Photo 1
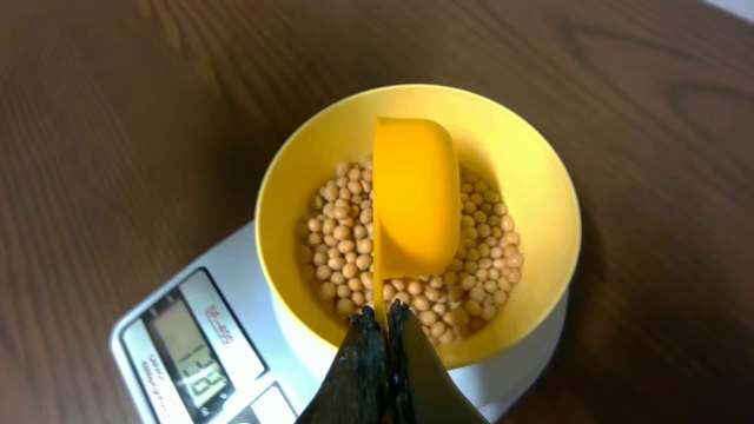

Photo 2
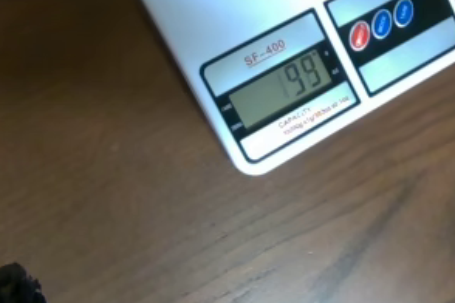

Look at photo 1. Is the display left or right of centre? left
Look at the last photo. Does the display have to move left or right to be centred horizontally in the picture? left
